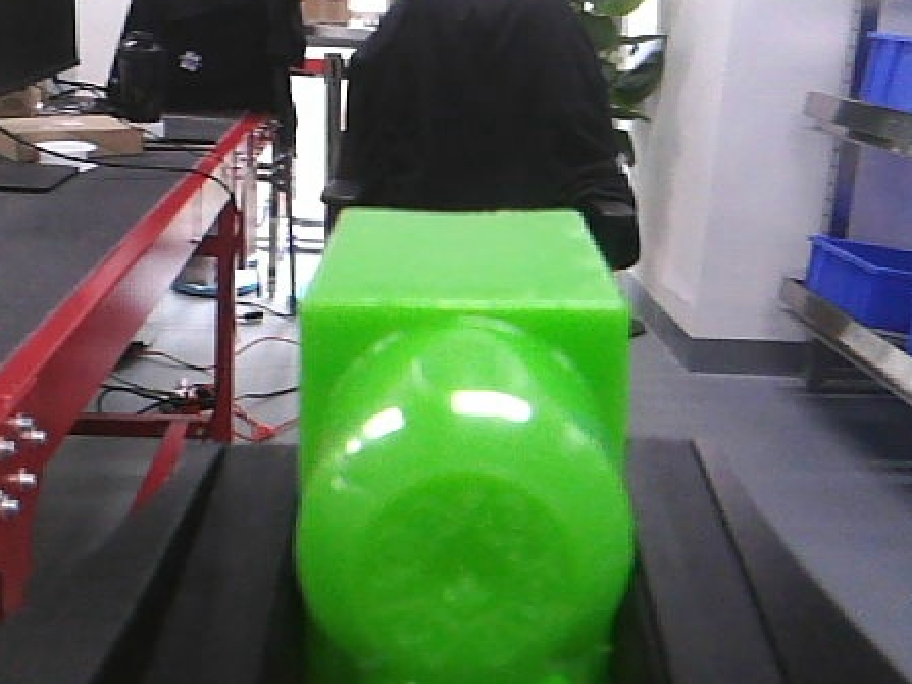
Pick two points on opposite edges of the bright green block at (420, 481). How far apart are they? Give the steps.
Physical span ≈ 2.8 cm
Endpoints: (302, 481), (623, 481)
Span in pixels = 623 − 302 = 321 px
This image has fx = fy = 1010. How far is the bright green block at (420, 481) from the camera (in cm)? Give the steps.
Depth = focal length × physical span ÷ span in pixels = 1010 × 2.8 ÷ 321 = 8.8 cm
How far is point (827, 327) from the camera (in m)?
2.642
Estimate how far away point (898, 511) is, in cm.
234.5
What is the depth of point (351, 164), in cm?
218.2
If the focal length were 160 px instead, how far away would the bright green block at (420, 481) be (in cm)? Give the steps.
Depth = focal length × physical span ÷ span in pixels = 160 × 2.8 ÷ 321 = 1.4 cm
